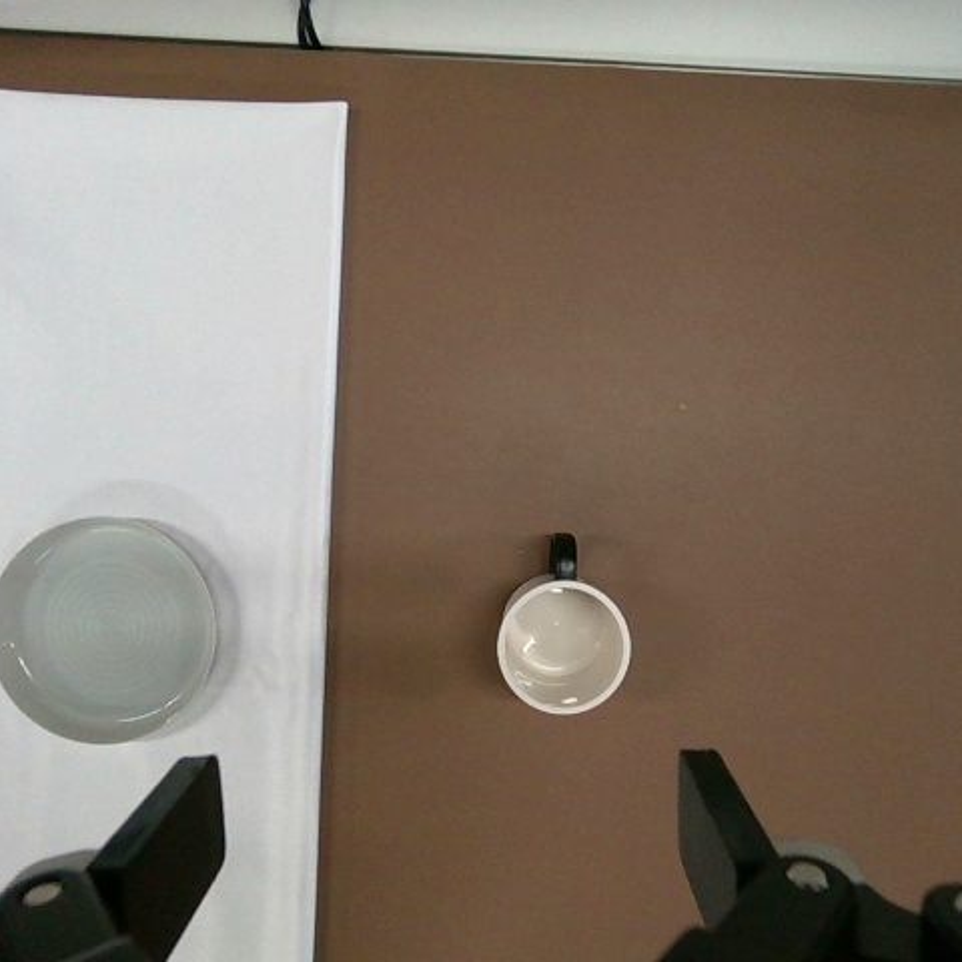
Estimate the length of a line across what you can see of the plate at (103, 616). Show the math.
Physical span ≈ 18.1 cm
Edge pixels: (102, 520), (102, 742)
Span in the image = 742 - 520 = 222 px
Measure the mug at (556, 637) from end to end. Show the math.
Physical span ≈ 10.7 cm
Edge pixels: (523, 585), (599, 703)
Span in the image = √((599 - 523)² + (703 - 585)²) = 140 px
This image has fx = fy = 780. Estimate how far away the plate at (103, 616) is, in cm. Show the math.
Distance = focal length × physical span / span in the image = 780 × 18.1 / 222 = 63.6 cm
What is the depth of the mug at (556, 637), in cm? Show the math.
Distance = focal length × physical span / span in the image = 780 × 10.7 / 140 = 59.6 cm
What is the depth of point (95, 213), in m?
0.63
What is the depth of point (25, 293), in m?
0.63
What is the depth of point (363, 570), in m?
0.63
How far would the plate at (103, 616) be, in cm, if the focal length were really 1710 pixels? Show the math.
Distance = focal length × physical span / span in the image = 1710 × 18.1 / 222 = 139.4 cm
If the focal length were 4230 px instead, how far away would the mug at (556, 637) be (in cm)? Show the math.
Distance = focal length × physical span / span in the image = 4230 × 10.7 / 140 = 323.3 cm
